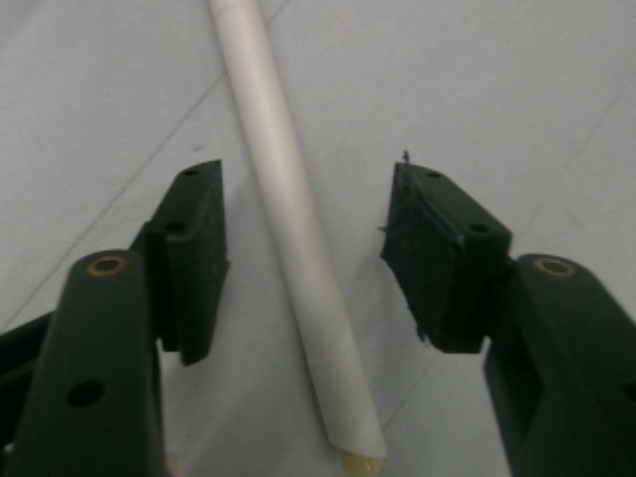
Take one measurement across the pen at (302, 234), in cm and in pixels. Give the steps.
Physical size: about 1.3 cm
Endpoints: (274, 242), (322, 229)
Size in pixels = sqrt((322 - 274)^2 + (242 - 229)^2) = 50 px
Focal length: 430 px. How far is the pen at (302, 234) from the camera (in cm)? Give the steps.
Depth = focal length * physical size / size in pixels = 430 * 1.3 / 50 = 11.2 cm
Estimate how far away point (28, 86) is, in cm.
11.7
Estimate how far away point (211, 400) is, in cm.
11.0
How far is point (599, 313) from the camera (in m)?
0.06
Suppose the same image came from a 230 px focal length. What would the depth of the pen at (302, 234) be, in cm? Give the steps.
Depth = focal length * physical size / size in pixels = 230 * 1.3 / 50 = 6.0 cm
